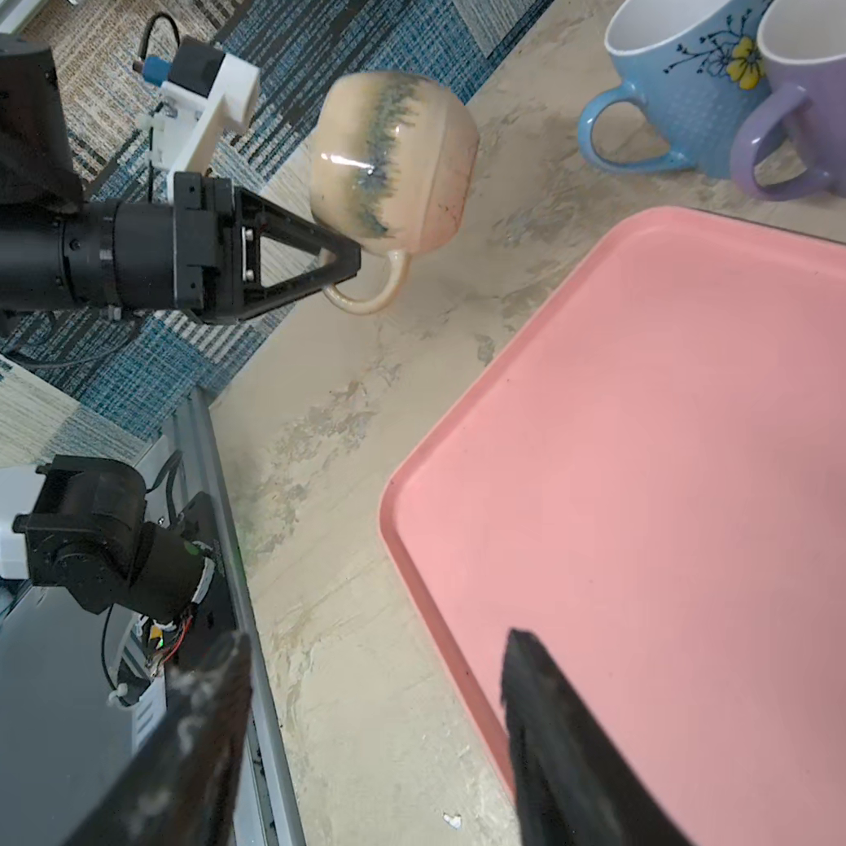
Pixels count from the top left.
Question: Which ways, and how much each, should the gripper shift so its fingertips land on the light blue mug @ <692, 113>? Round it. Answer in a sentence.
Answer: To bring the fingertips to the light blue mug, the gripper must move 18 cm right, 6 cm up and 27 cm forward.

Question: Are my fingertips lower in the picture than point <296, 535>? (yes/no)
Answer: Yes.

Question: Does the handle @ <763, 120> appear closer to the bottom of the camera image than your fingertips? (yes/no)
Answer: No.

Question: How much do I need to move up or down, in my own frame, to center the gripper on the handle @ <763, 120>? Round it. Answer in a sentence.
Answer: Relative to where the jaws point in the wrist view, the handle @ <763, 120> is 6 cm up.

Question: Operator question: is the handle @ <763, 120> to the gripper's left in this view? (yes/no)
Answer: no

